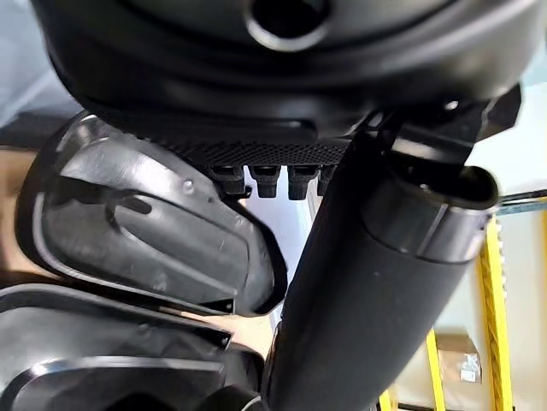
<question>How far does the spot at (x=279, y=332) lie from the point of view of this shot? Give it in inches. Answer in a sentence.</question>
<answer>The spot at (x=279, y=332) appears at a camera distance of 3.3 inches.</answer>
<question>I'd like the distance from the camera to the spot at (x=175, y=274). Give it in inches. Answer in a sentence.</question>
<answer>The camera is separated from the spot at (x=175, y=274) by 8.9 inches.</answer>
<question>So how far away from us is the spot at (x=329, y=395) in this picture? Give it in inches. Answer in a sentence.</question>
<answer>The range from the camera to the spot at (x=329, y=395) is 3.1 inches.</answer>
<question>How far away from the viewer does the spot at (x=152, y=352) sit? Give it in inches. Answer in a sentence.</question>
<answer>The distance from the camera to the spot at (x=152, y=352) is 8.0 inches.</answer>
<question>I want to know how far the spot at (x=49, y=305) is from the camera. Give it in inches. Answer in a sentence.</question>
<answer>The spot at (x=49, y=305) has a depth from the camera of 6.2 inches.</answer>
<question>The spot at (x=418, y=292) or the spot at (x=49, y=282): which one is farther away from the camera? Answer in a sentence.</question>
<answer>Between the spot at (x=418, y=292) and the spot at (x=49, y=282), the one lying at greater depth is the spot at (x=49, y=282).</answer>
